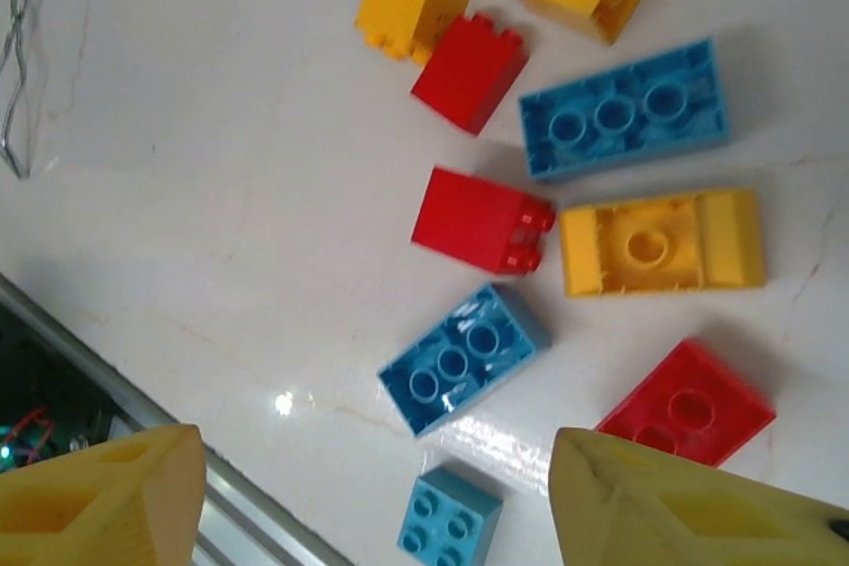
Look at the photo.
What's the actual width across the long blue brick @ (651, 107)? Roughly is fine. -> 33 mm
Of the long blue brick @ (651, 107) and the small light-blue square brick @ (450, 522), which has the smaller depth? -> The long blue brick
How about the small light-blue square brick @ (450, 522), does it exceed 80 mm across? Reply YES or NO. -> NO
